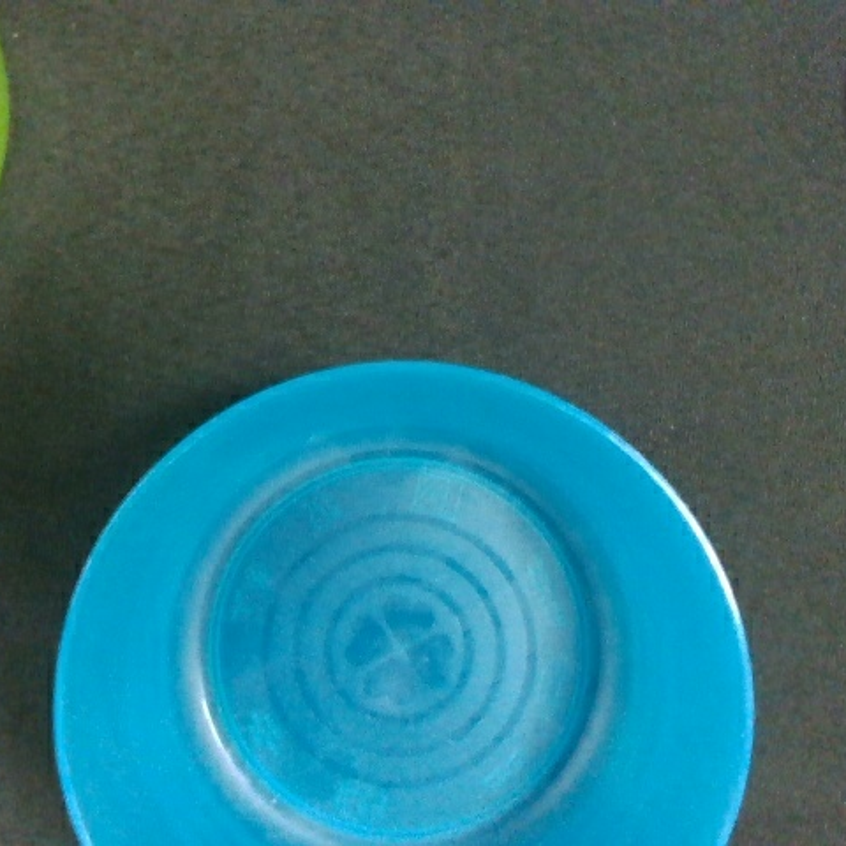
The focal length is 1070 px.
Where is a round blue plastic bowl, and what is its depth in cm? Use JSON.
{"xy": [400, 607], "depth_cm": 23.1}
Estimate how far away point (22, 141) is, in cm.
23.2
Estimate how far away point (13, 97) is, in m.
0.232
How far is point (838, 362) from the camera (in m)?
0.231
